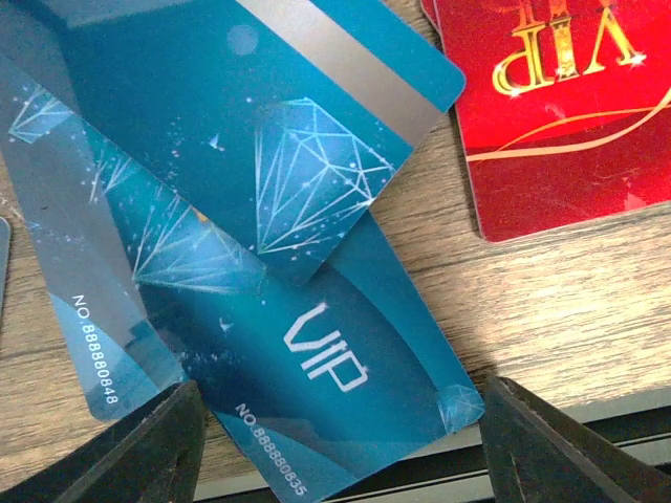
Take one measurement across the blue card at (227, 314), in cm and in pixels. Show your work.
Actual span ≈ 10.7 cm
Endpoints: (30, 229), (473, 421)
Span in the image = √((473 - 30)² + (421 - 229)²) = 483 px
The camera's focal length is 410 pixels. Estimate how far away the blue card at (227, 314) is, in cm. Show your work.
Depth = focal length · actual span / span in the image = 410 · 10.7 / 483 = 9.1 cm
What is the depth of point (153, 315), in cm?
9.0
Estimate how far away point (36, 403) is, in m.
0.10
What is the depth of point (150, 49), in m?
0.08
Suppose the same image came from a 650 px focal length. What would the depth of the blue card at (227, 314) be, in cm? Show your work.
Depth = focal length · actual span / span in the image = 650 · 10.7 / 483 = 14.4 cm
